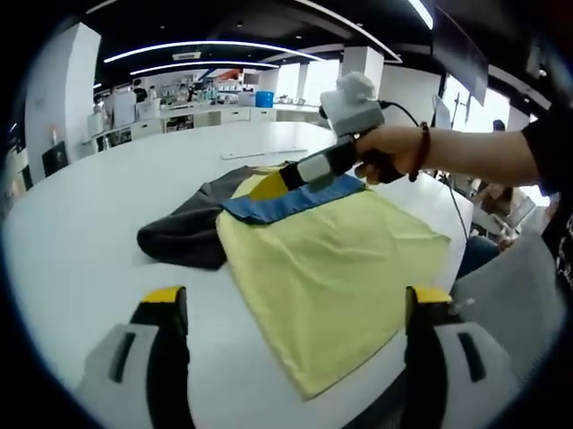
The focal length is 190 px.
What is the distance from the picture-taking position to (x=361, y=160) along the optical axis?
21.8 centimetres

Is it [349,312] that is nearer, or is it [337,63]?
[349,312]

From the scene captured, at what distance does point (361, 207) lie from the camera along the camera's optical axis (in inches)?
14.37

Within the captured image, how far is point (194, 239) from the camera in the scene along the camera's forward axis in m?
0.231

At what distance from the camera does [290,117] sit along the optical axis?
2793 mm

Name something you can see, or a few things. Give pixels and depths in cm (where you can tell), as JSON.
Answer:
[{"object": "dark grey sleeve", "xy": [183, 233], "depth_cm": 23.2}, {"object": "blue band", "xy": [286, 202]}, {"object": "garment", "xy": [331, 268], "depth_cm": 23.1}, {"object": "white bench", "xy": [108, 191]}]

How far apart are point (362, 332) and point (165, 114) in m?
2.793

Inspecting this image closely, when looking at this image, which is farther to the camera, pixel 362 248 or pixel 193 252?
pixel 362 248

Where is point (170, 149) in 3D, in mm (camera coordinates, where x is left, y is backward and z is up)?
(467, -575, 235)

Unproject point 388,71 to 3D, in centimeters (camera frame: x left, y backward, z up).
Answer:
(-239.3, -339.8, 361.2)

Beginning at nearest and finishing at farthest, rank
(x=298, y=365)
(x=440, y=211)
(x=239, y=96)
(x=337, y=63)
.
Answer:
(x=298, y=365), (x=440, y=211), (x=239, y=96), (x=337, y=63)

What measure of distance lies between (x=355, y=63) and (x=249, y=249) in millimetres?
4584

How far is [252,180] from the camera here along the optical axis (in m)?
0.398

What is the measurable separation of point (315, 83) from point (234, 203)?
6012mm

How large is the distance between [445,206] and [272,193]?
52.6 centimetres

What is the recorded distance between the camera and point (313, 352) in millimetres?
141

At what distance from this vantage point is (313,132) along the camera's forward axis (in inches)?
37.83

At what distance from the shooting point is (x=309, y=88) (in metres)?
5.047
